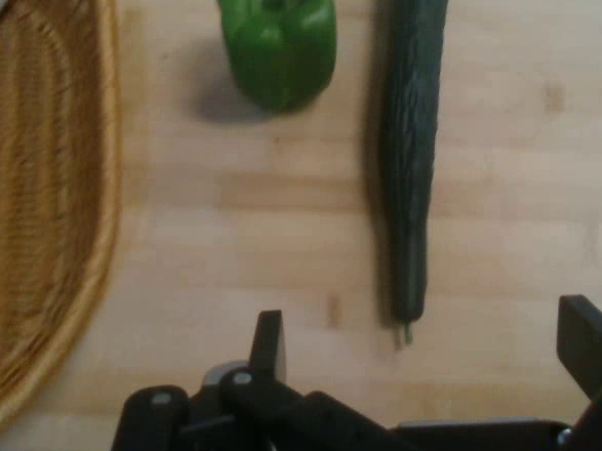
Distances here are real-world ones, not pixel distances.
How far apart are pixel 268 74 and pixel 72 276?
6.12 inches

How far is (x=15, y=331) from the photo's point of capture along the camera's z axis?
0.344 meters

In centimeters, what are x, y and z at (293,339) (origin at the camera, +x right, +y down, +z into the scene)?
(-0.4, 6.3, 34.1)

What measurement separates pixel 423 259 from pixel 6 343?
23.2 cm

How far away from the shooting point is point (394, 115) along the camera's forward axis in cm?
36.2

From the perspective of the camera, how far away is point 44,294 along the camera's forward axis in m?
0.349

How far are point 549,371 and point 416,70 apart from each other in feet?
0.605

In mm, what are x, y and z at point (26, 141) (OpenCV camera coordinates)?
(-165, -50, 376)

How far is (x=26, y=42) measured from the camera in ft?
1.294

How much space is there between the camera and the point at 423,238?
1.137 feet

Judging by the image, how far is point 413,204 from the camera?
34.8cm

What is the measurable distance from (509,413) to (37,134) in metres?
0.314

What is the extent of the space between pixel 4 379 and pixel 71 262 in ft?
0.227

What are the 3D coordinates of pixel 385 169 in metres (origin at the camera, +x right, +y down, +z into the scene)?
(0.049, -0.033, 0.362)

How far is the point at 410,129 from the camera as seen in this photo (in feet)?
1.161

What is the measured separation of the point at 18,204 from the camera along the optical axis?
365 millimetres

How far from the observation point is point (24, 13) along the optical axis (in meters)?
0.398

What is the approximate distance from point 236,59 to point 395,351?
180 mm
